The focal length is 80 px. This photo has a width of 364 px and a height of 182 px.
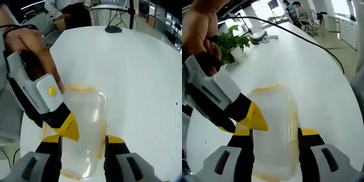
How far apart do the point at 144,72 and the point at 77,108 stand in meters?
0.26

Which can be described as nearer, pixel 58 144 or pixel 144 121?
pixel 58 144

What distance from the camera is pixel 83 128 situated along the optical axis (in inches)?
7.35

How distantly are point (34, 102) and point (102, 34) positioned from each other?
1.484 ft

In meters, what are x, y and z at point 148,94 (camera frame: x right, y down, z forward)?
(0.182, 0.008, 0.202)

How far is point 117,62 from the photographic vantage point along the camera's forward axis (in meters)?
0.26

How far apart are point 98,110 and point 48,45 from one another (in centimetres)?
112.1

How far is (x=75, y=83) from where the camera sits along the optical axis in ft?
0.80

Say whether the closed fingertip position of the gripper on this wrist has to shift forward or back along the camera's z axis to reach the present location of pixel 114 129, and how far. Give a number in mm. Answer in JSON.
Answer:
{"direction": "forward", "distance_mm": 54}

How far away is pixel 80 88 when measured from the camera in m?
0.23

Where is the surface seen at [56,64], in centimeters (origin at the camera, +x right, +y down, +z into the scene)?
(-13.7, -11.4, 29.2)

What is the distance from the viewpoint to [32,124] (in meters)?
0.20

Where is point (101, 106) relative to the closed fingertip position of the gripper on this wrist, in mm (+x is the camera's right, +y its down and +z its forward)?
(31, -24, 82)

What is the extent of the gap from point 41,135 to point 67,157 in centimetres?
10.5

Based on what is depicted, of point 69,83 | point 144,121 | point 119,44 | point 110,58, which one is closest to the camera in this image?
point 144,121

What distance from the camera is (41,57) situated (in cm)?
6.9

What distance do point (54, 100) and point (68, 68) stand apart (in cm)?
22.7

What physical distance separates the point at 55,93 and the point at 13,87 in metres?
0.08

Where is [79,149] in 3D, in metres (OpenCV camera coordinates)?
(-0.025, 0.150, 0.163)

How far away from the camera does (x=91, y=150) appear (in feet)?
0.53

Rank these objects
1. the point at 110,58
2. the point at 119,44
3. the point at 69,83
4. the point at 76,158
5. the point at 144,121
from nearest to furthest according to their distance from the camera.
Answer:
the point at 76,158
the point at 144,121
the point at 69,83
the point at 110,58
the point at 119,44

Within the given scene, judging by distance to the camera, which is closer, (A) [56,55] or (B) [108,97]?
(B) [108,97]

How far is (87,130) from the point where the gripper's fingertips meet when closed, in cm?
7.0

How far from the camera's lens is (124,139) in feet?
0.54

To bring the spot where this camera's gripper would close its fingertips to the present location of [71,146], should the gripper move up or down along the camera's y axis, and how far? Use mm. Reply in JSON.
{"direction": "down", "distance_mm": 81}

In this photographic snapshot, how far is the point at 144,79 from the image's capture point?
0.22 meters
